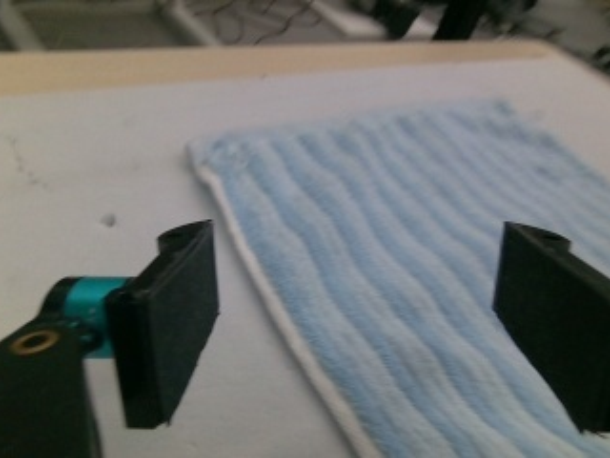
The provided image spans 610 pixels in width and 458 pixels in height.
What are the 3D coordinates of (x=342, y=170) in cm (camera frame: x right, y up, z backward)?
(2.0, 3.1, -22.0)

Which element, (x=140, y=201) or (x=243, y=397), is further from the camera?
(x=140, y=201)

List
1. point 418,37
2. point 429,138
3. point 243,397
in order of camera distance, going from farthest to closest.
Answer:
point 418,37 > point 429,138 > point 243,397

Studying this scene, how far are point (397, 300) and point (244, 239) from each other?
0.221 ft

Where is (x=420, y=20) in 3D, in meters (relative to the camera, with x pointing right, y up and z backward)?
(0.652, 1.178, -2.305)

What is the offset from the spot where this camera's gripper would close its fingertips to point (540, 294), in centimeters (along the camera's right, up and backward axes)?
(3.6, -0.6, 3.0)

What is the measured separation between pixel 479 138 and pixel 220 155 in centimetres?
18.3

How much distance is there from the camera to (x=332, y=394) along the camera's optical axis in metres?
0.135

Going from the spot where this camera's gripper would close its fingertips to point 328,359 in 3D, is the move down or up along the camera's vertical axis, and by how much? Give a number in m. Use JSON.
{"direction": "down", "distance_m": 0.038}

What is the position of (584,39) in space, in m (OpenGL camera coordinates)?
(2.105, 1.430, -3.031)

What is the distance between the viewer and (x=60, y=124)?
194mm

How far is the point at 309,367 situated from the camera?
140mm

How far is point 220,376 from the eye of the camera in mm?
131

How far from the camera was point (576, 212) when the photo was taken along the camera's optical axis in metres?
0.248

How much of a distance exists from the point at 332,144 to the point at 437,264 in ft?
0.300

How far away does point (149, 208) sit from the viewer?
0.171 metres

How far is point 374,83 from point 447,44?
0.193m

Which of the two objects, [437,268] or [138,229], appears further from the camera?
[437,268]

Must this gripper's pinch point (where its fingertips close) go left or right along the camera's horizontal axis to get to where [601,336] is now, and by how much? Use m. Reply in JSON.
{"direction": "right", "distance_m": 0.037}

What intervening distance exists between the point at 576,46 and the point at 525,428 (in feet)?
11.868

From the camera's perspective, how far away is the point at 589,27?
128.09 inches

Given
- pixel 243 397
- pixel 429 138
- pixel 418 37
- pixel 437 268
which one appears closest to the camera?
pixel 243 397

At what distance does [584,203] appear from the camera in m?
0.257

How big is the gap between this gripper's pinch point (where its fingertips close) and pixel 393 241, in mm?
84

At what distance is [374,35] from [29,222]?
223.0 cm

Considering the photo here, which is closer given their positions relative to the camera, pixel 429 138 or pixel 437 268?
pixel 437 268

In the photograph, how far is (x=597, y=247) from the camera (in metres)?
0.228
